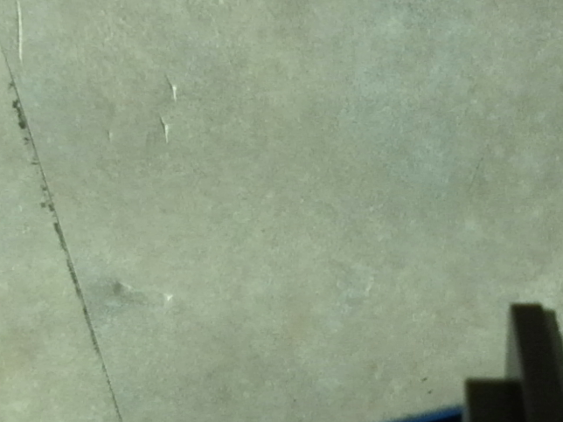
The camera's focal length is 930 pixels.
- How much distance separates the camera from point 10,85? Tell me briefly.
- It's about 0.374 m away.
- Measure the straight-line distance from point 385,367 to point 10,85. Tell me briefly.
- roughly 0.198 m
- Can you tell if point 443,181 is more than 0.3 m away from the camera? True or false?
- True
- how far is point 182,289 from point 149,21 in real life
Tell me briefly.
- roughly 0.110 m
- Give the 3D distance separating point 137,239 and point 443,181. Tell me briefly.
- ~0.132 m
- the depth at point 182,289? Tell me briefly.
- Approximately 0.407 m.
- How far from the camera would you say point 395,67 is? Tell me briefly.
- The depth is 0.390 m.
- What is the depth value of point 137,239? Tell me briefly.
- I'd say 0.398 m.
